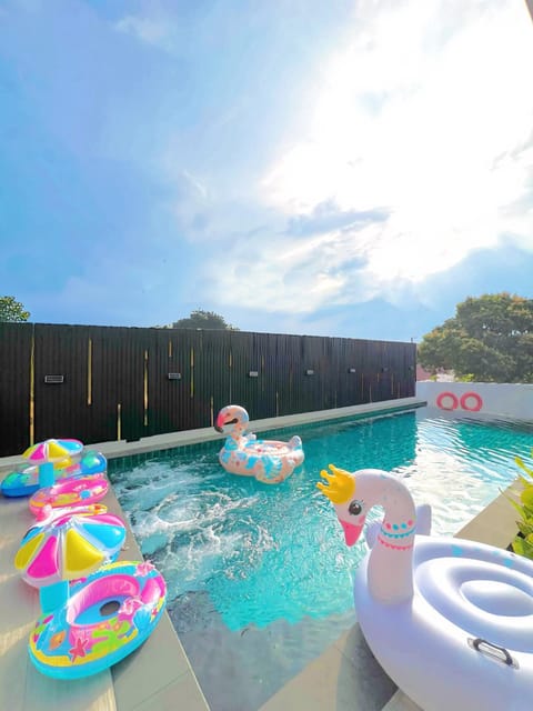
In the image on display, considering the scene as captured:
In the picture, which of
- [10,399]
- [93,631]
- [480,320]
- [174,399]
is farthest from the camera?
[480,320]

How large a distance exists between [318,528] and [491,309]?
65.2 ft

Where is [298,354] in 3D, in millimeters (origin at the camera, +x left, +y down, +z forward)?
(-1056, -19, 9133)

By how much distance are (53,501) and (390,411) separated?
1037cm

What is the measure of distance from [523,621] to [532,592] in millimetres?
249

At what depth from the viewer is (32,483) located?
3.41m

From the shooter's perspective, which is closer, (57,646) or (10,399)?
(57,646)

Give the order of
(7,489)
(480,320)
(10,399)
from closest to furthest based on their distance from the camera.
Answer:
(7,489), (10,399), (480,320)

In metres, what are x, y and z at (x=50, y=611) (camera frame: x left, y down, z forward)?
(1.29, 1.52, 1.63)

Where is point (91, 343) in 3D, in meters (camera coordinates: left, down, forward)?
(3.71, -0.25, 5.80)

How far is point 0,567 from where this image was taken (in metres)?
2.21

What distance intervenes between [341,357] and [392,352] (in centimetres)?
340

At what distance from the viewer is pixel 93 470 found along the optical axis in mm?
3887

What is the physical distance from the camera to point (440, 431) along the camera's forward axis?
7.73 m

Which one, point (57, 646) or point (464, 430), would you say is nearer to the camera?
point (57, 646)

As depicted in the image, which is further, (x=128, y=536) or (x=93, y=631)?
(x=128, y=536)

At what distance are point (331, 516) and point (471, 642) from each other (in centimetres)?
245

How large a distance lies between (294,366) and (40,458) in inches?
275

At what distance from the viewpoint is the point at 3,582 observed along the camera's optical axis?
2059 millimetres

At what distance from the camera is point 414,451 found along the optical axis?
19.8ft

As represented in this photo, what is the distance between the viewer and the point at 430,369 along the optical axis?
18922 mm

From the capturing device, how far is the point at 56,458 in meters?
3.01

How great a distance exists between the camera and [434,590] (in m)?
1.41
